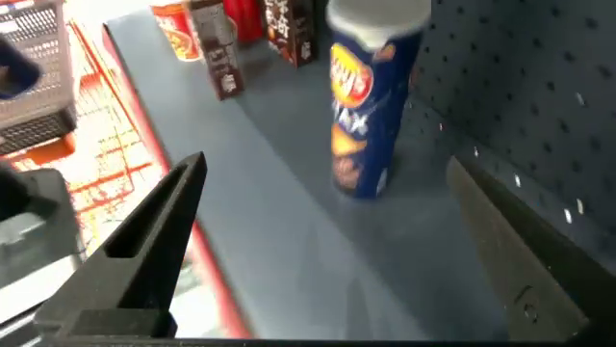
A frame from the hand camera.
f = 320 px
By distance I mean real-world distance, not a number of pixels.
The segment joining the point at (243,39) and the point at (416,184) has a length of 41.9 centimetres.
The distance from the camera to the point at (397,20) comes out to 21.6 centimetres.
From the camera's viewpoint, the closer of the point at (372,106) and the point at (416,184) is the point at (372,106).
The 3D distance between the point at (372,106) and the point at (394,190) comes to 15.4 centimetres.
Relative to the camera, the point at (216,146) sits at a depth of 45.5 centimetres.
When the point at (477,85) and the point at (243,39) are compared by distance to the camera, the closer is the point at (477,85).
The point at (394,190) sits 38.3 centimetres from the camera.
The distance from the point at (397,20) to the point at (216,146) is 31.6 centimetres.
